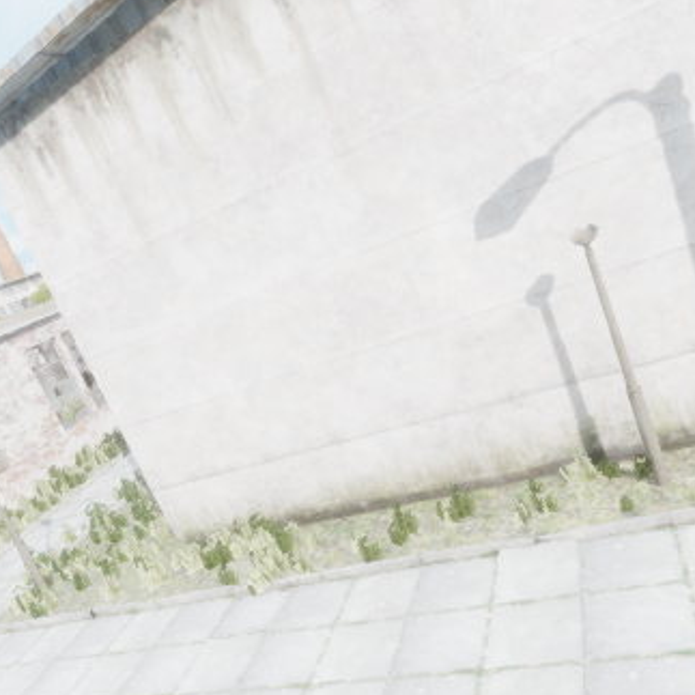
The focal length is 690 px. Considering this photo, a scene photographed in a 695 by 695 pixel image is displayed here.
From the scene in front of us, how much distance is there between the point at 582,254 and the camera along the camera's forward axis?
9.02 m

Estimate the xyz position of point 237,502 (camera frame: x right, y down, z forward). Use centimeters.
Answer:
(-195, 273, 1182)

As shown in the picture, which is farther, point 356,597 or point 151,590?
point 151,590

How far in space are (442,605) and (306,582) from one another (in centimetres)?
231

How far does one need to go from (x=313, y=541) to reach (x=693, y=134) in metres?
7.45

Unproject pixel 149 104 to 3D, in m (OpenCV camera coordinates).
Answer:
(-2.90, -3.50, 9.96)

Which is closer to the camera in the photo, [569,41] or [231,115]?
[569,41]

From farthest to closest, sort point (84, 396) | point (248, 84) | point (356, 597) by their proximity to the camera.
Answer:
point (84, 396) → point (248, 84) → point (356, 597)

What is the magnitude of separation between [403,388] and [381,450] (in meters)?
1.13

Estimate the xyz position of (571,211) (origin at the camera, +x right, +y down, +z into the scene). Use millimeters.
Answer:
(2749, -1667, 8901)

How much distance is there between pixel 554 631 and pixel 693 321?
14.2 ft

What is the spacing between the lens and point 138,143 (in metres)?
10.2

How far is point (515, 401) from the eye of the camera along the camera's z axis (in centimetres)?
987

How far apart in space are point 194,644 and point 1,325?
20.9 metres

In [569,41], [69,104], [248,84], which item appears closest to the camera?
[569,41]

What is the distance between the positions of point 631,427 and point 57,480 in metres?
16.7

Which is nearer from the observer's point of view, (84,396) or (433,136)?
(433,136)

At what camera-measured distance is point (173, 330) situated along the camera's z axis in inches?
436

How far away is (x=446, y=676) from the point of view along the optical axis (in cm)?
692

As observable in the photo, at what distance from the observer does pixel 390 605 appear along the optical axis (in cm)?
844

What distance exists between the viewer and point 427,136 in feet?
29.8

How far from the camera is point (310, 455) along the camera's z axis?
11093 millimetres

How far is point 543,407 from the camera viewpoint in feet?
32.1
